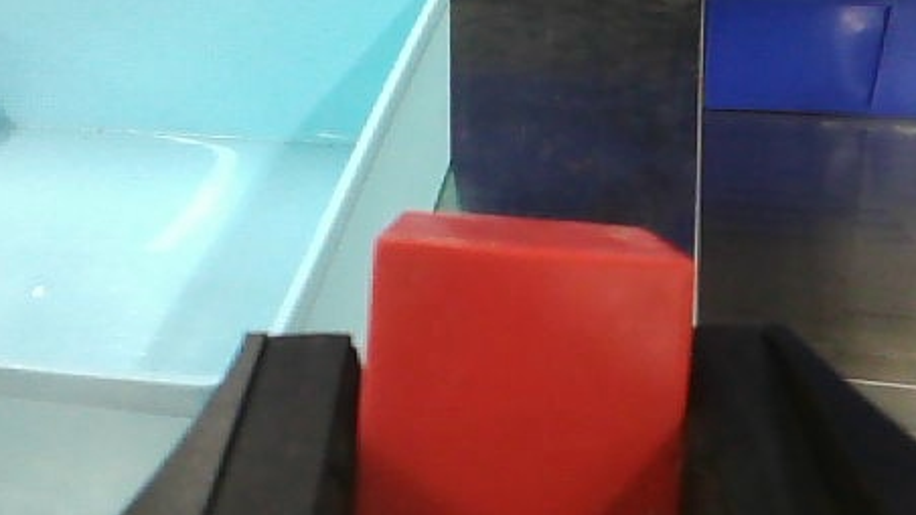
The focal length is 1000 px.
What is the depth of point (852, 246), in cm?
96.3
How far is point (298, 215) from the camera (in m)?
0.429
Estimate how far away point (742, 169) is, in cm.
107.1
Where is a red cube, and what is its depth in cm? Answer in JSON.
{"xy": [525, 376], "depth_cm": 10.3}
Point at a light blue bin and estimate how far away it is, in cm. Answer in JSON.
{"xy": [197, 126], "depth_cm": 48.2}
